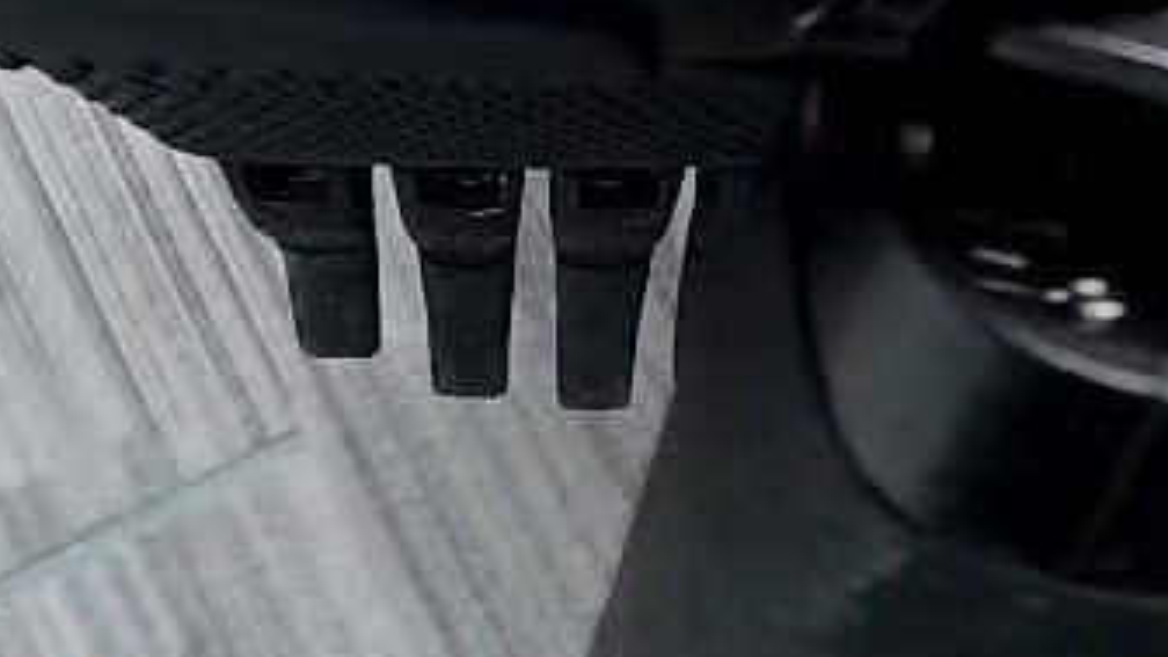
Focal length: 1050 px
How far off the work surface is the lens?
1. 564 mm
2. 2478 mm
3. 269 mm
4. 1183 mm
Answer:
1. 564 mm
